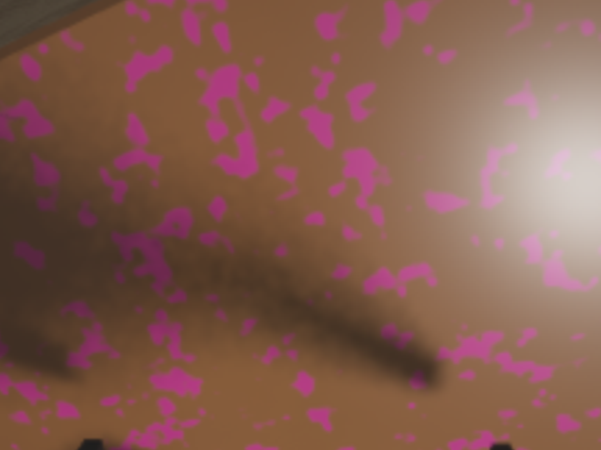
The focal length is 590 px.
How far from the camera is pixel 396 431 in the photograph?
0.155 meters

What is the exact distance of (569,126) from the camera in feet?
0.405

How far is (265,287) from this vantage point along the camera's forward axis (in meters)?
0.138

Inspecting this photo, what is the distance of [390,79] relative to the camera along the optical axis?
0.120 m

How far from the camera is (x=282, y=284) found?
0.138 m

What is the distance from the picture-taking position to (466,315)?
14.0 centimetres
